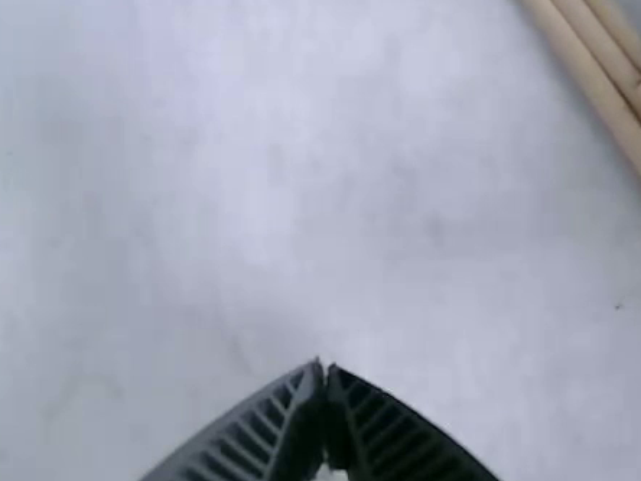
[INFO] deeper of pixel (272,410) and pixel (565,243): pixel (565,243)
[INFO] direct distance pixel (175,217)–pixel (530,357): 0.103 m
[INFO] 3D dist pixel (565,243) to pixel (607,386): 0.035 m
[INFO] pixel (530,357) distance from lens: 0.155 m
